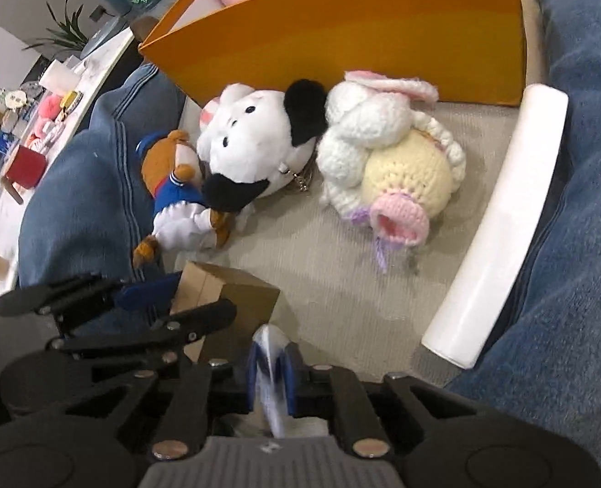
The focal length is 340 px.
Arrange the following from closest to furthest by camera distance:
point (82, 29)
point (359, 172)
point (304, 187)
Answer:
point (359, 172) < point (304, 187) < point (82, 29)

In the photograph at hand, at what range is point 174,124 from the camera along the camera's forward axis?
0.348 m

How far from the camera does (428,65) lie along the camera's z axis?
0.180m

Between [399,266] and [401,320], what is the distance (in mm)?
31

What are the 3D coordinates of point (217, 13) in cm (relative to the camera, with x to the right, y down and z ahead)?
(-4.9, -15.1, 18.0)

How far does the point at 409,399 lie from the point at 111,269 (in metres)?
0.223

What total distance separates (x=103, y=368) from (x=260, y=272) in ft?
0.441

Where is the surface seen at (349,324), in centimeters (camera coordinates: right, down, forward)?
(2.9, 4.7, 19.5)

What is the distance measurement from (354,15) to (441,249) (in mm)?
142

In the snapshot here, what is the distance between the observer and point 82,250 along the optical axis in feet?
0.706

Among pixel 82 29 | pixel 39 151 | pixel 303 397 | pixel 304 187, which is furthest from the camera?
pixel 82 29

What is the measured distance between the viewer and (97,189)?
0.248 meters

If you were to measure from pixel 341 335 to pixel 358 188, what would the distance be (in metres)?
0.085

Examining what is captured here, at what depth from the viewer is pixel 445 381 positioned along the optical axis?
0.156 meters

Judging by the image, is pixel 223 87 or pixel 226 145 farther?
pixel 223 87

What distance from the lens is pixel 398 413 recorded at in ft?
0.231

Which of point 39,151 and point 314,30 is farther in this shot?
point 39,151

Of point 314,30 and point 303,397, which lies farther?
point 314,30

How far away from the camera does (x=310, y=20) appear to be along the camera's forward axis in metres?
0.173

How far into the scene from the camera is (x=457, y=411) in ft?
0.222

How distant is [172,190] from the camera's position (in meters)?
0.229

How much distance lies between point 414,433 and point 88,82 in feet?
3.137

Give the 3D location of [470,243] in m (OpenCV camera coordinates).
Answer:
(0.096, -0.001, 0.175)
